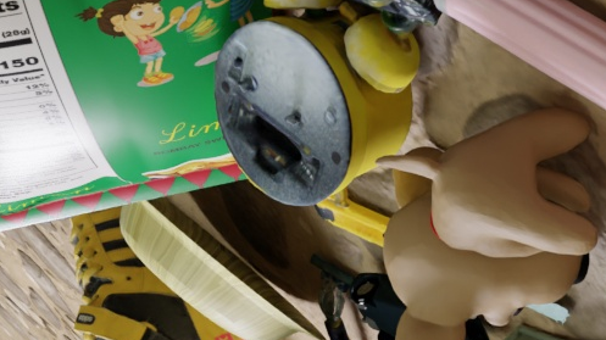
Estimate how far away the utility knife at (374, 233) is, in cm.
60.5
